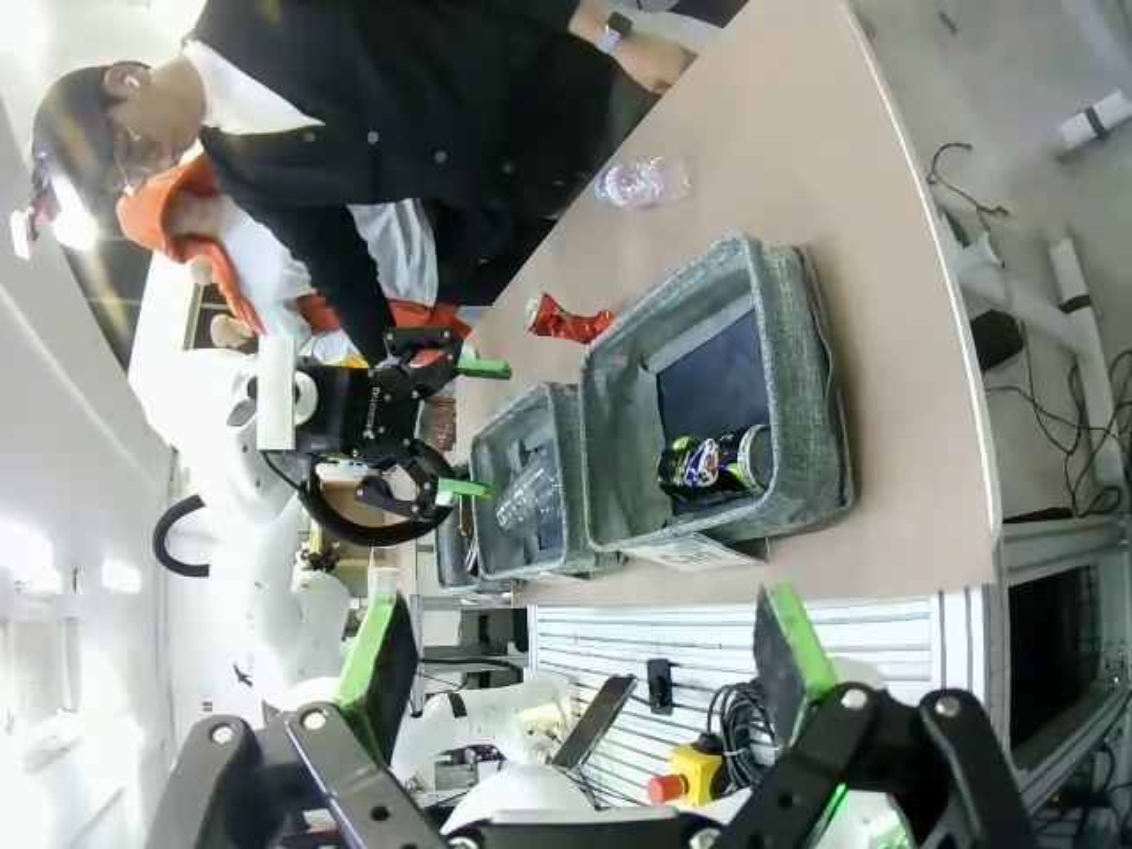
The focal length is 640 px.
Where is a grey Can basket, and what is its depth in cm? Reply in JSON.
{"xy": [619, 428], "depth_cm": 70.0}
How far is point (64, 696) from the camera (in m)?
2.402
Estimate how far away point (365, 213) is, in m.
1.325
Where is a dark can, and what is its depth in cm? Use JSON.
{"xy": [736, 460], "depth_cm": 49.3}
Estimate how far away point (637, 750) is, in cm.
91.7
